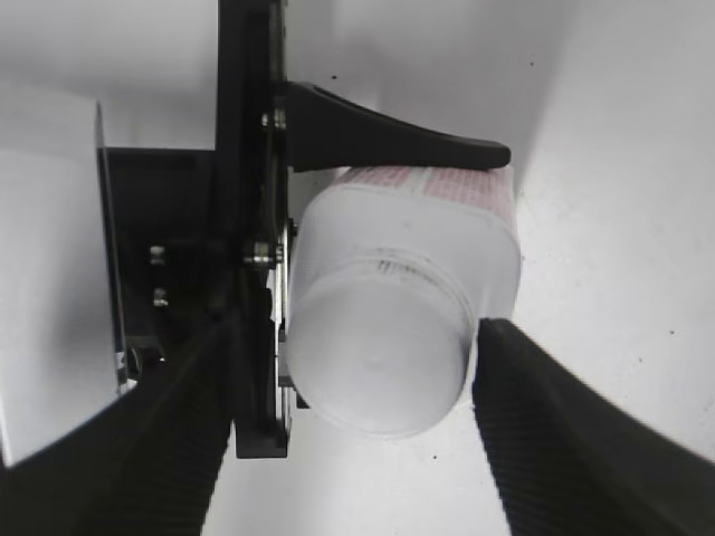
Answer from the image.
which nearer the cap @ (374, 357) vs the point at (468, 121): The cap @ (374, 357)
